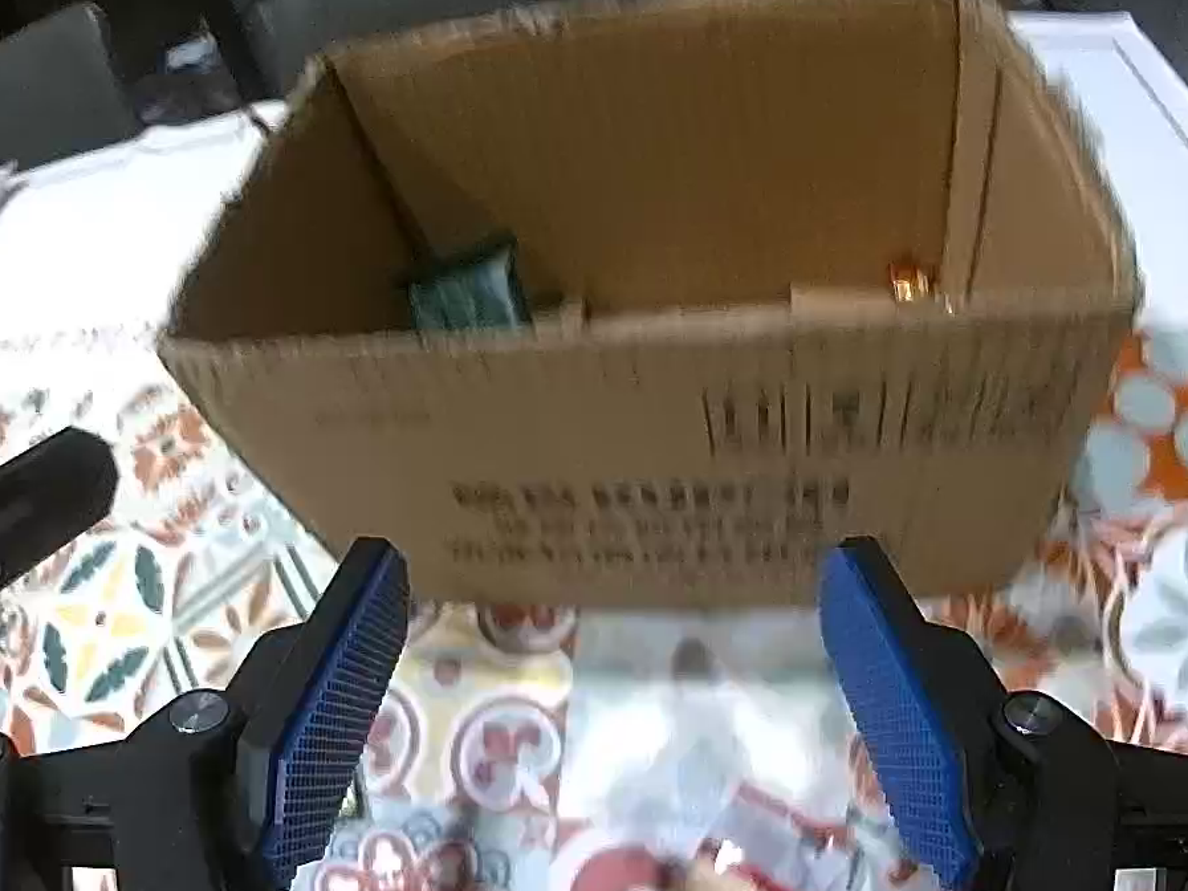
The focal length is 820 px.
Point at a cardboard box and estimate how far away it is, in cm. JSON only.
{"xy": [686, 155], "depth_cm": 29.4}
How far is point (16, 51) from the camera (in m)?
0.697
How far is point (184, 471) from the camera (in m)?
0.357
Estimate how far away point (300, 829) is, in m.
0.072
